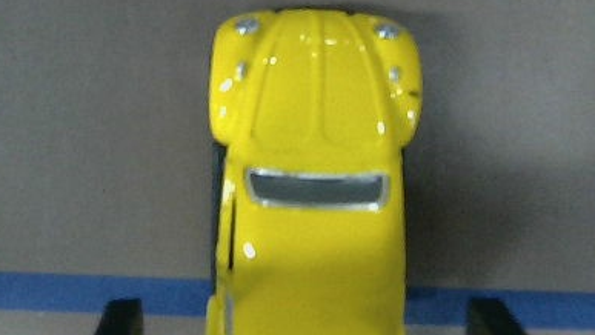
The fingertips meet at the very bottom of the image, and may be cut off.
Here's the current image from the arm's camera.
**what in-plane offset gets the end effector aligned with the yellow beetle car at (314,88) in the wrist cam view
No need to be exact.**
Right 0.00 meters, then up 0.05 meters.

